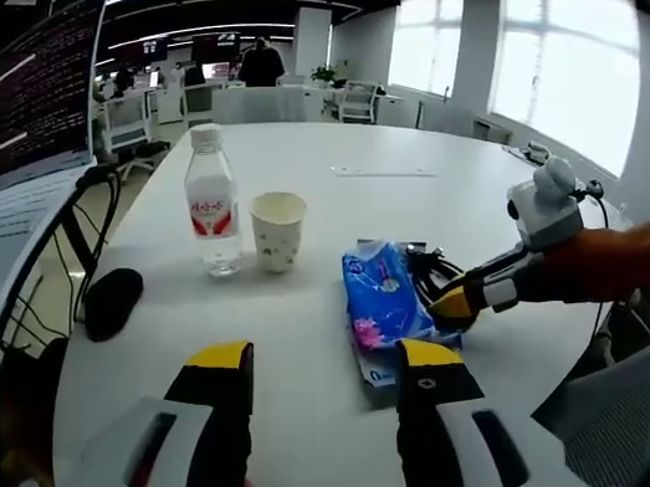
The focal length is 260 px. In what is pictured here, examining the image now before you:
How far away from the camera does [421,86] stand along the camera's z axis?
10.731 feet

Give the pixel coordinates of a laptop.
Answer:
(13,169)

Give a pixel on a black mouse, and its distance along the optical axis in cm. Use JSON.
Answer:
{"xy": [112, 303], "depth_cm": 21.6}

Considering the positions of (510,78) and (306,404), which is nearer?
(306,404)

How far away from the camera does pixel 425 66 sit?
306.4cm

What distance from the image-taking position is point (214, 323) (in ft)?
0.807

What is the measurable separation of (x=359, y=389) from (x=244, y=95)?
1160 mm

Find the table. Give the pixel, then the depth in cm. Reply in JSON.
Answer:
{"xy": [416, 188], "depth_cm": 57.1}

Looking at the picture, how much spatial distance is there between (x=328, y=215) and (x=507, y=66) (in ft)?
10.022

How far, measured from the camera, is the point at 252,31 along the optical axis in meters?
4.536

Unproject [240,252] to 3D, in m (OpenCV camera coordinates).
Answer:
(-0.101, 0.012, 0.302)

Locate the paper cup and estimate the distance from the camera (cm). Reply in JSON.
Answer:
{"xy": [277, 231], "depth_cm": 27.0}

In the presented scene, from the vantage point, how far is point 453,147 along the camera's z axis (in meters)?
0.997

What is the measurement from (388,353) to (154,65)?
12.887 ft

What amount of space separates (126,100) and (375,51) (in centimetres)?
443.3

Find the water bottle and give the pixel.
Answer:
(211, 200)

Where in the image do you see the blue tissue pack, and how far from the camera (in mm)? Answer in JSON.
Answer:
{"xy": [377, 306], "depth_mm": 252}

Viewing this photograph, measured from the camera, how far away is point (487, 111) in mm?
2261

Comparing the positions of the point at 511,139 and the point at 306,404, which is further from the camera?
the point at 511,139

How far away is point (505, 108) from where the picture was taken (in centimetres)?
208.8

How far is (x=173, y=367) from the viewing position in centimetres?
19.7

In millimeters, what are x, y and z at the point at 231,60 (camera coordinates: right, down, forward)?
(-1177, -2275, 2550)

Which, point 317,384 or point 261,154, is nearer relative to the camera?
point 317,384
